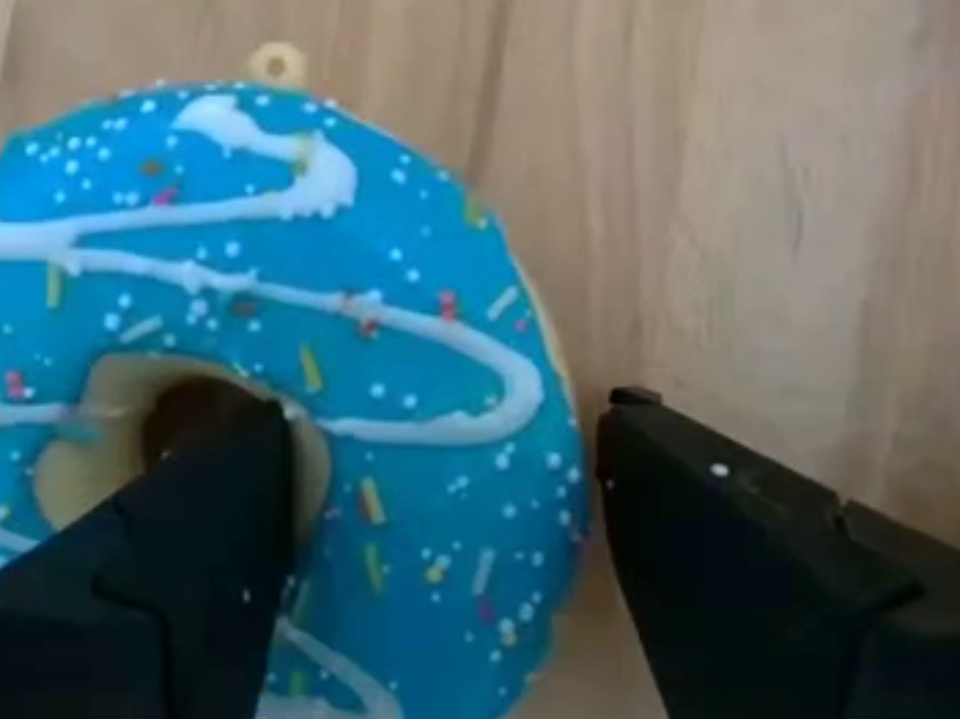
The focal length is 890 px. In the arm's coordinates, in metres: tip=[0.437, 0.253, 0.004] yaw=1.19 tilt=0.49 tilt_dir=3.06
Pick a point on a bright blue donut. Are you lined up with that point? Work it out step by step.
Bright blue donut: at (39, 278)
Where the gripper would land: (446, 419)
Offset right in the picture ≈ -0.036 m
Offset up in the picture ≈ 0.016 m
Picture right, in the arm's axes = (cos(yaw), sin(yaw)) = (cos(1.19), sin(1.19)) = (0.372, 0.928)
Picture up, in the arm's axes = (-sin(yaw), cos(yaw)) = (-0.928, 0.372)
Move = offset right × picture right + offset up × picture up = -0.036 × (0.372, 0.928) + 0.016 × (-0.928, 0.372) = (-0.028, -0.027) m
Target = tip + move = (0.437, 0.253) + (-0.028, -0.027) = (0.409, 0.226) m
Distance to move = √((-0.028)² + (-0.027)²) = 0.039 m
Lined up (within 0.02 m)? 0.039 ≥ 0.02, so no
